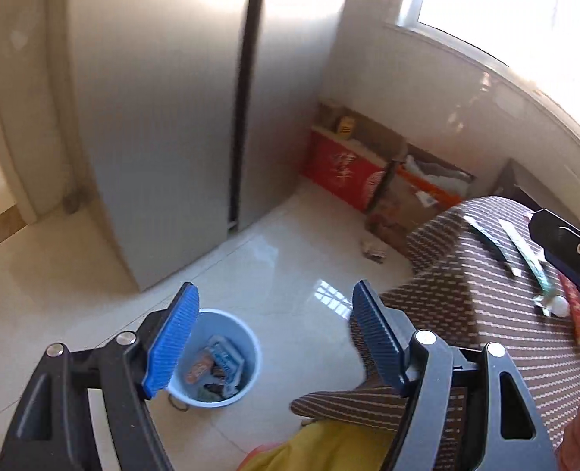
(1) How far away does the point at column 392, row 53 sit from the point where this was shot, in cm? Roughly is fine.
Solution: 101
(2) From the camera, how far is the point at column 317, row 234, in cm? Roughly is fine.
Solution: 122
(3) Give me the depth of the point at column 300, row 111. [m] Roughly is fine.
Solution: 0.95
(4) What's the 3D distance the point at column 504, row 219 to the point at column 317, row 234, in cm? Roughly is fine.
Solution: 91
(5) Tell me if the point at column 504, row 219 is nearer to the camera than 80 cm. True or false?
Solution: True.
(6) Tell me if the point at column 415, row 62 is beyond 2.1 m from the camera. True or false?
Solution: False.
